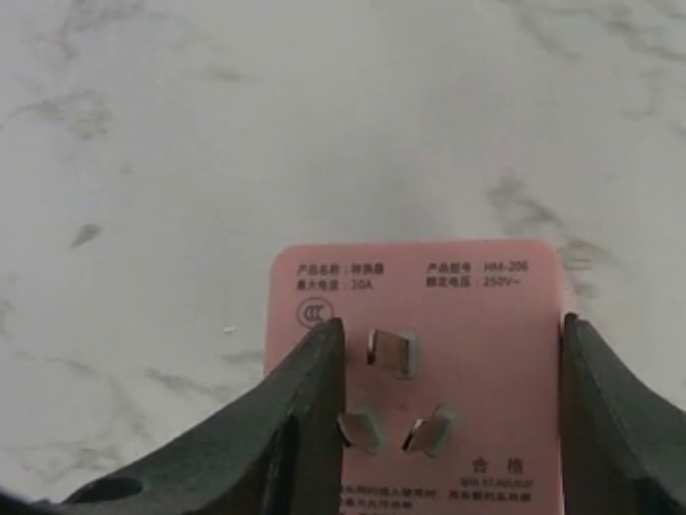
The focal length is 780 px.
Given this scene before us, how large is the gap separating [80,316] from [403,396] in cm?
18.1

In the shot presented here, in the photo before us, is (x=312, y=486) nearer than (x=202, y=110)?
Yes

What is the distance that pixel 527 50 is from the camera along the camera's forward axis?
0.27 m

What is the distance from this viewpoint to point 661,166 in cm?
25.8

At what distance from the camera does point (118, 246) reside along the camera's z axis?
0.965ft

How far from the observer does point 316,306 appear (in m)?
0.16

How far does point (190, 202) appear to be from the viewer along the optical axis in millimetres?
289

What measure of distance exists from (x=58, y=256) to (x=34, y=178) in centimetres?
2.9

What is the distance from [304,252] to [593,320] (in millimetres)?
140

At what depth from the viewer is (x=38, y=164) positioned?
0.30m

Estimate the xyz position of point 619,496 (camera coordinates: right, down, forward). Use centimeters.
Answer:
(2.6, 2.3, 7.1)

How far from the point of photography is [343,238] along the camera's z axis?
0.28m

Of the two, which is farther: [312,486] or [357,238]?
[357,238]

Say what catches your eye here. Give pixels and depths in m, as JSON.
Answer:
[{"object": "plug", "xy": [423, 402], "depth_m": 0.147}]

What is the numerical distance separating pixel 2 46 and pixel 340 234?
0.14 meters

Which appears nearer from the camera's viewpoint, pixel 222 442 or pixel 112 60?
pixel 222 442

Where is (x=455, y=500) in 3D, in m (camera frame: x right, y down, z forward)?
(0.021, 0.045, 0.143)

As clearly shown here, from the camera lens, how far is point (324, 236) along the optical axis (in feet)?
0.92
